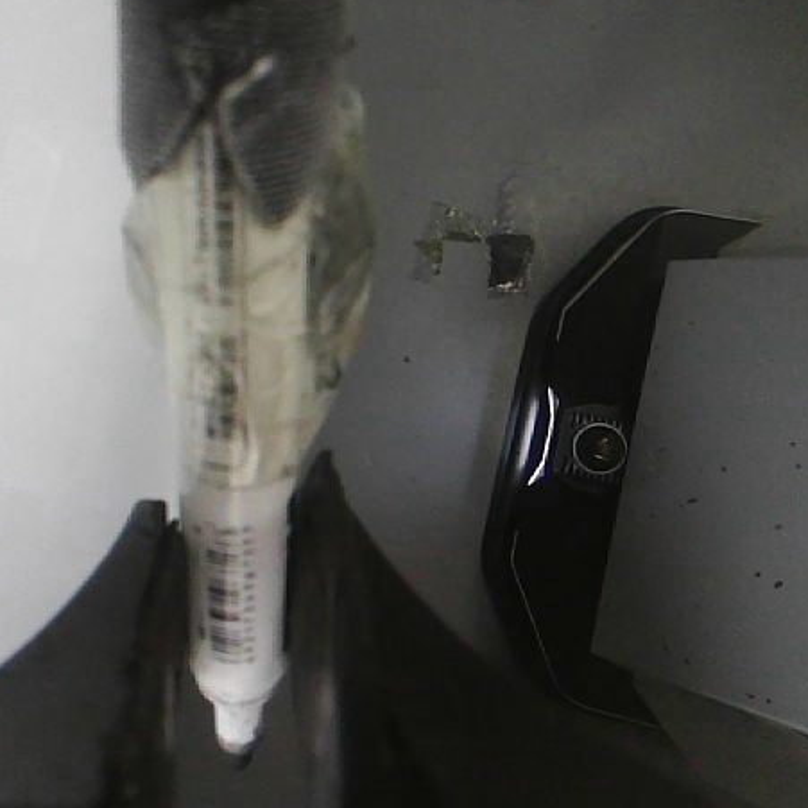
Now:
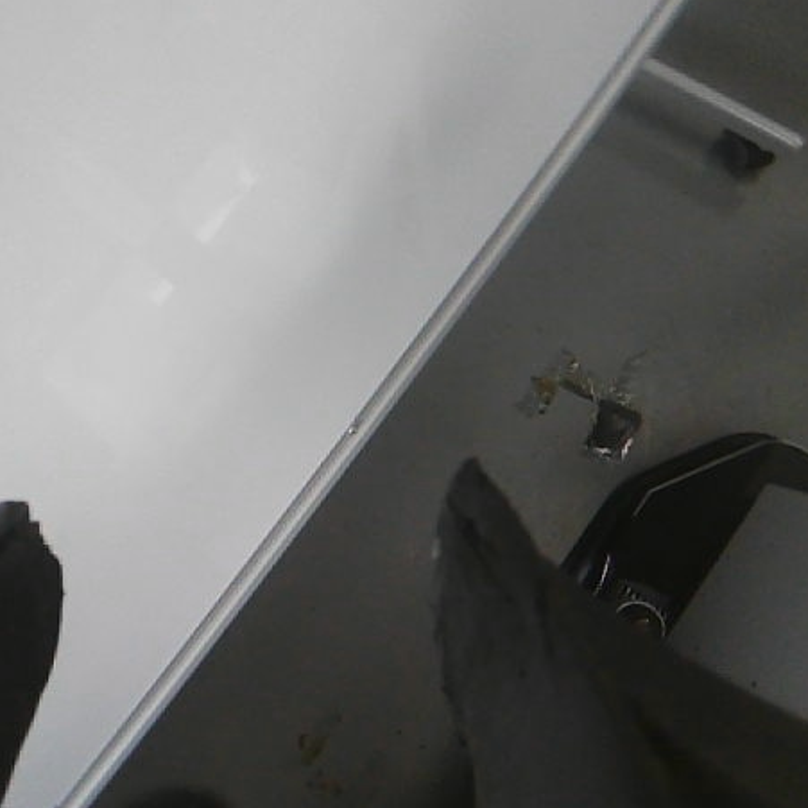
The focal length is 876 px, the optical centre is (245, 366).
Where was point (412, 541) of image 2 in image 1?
[365, 447]
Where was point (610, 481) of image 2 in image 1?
[525, 311]
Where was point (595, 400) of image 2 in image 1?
[483, 239]
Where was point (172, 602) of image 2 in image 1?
hidden
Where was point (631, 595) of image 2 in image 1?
[582, 420]
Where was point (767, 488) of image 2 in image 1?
[671, 266]
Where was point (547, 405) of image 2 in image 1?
[440, 264]
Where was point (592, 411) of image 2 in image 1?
[484, 251]
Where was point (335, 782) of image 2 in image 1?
hidden
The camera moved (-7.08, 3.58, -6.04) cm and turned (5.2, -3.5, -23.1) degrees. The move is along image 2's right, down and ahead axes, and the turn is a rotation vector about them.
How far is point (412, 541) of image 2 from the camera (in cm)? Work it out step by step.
In image 1: (365, 447)
Lens distortion: small
With the camera's turn undone = (365, 447) rotated by (-5.2, 3.5, 23.1) degrees = (362, 580)
Parallax in x = 362 - 412 = -50 px
Pixels from centre = 362 - 245 = 117 px
Depth = (focal length * move right - pixels from centre * move ahead) / parallax = (876 * (-7.08) - 117 * (-6.04)) / (-50) = (-6202.08 - (-706.68)) / (-50) = -5495.4 / (-50) = 109.9 cm
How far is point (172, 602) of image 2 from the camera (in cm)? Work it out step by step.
In image 1: hidden, so can't triangulate
Estimated depth ≈ 43.1 cm
